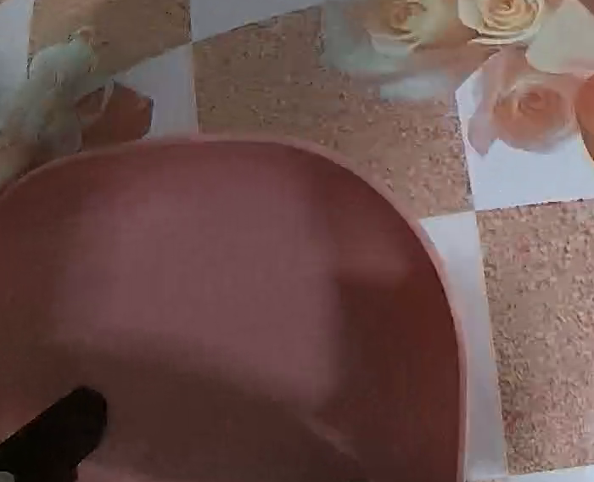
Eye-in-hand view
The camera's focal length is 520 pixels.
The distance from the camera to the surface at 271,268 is 13.8 cm.
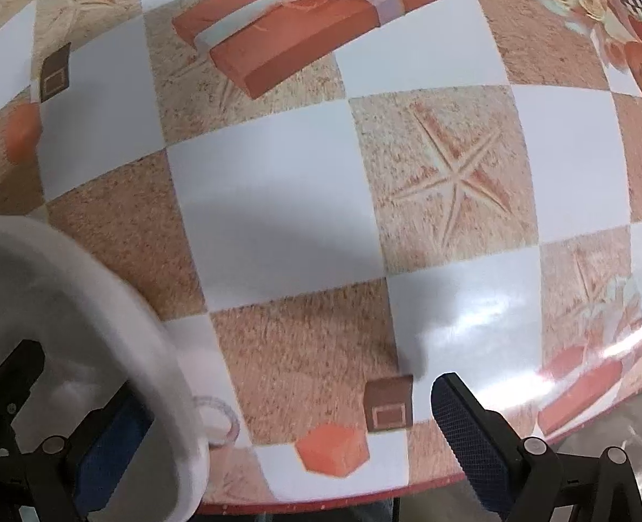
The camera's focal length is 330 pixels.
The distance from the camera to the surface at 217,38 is 10.6 cm.
